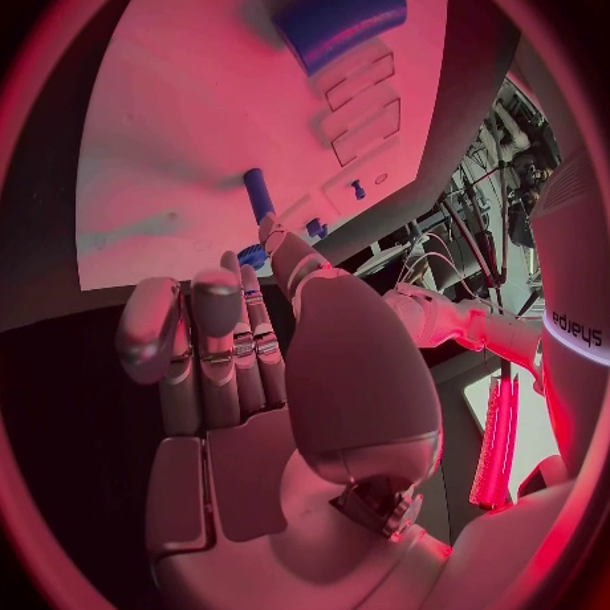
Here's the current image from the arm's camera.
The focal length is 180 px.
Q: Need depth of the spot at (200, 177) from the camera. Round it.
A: 0.11 meters
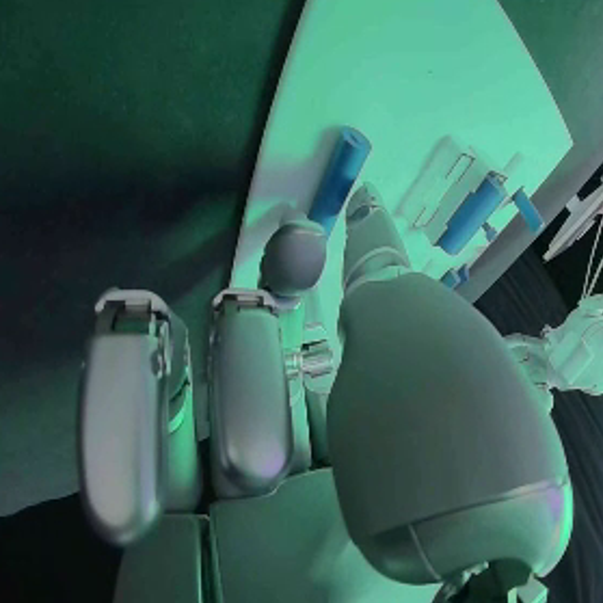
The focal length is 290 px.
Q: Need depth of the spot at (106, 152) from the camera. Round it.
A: 0.08 meters
